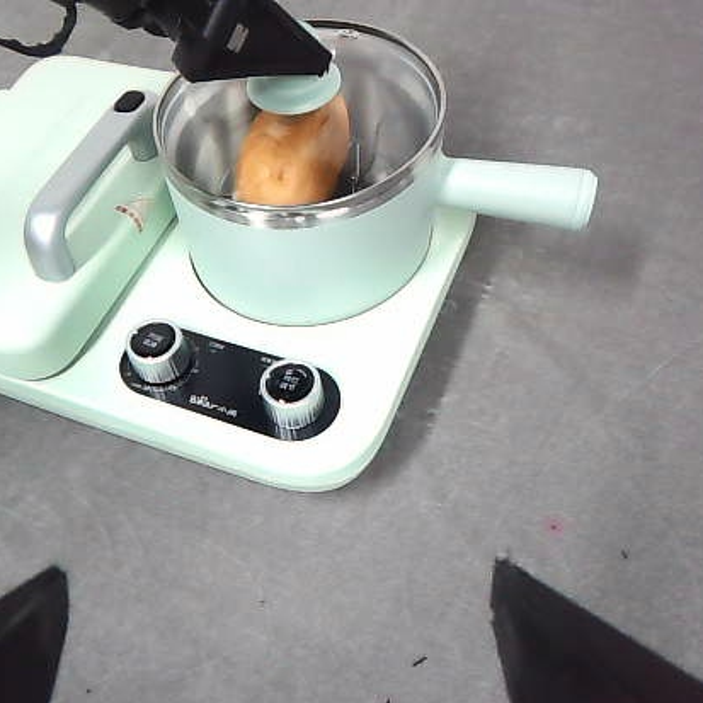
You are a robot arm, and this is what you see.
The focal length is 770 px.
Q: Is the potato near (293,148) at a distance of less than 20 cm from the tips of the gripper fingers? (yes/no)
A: no
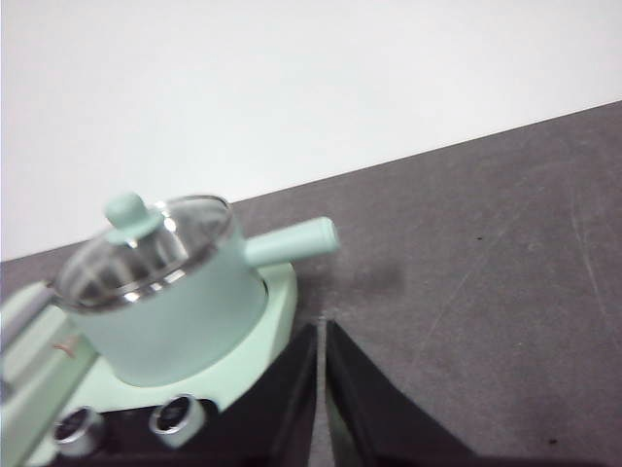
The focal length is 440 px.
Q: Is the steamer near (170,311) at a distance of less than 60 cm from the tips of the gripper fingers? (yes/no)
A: yes
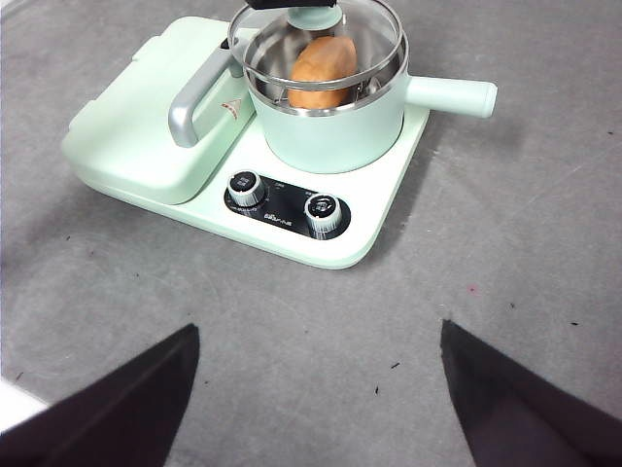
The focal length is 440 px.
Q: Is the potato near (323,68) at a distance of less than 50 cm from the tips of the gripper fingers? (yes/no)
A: yes
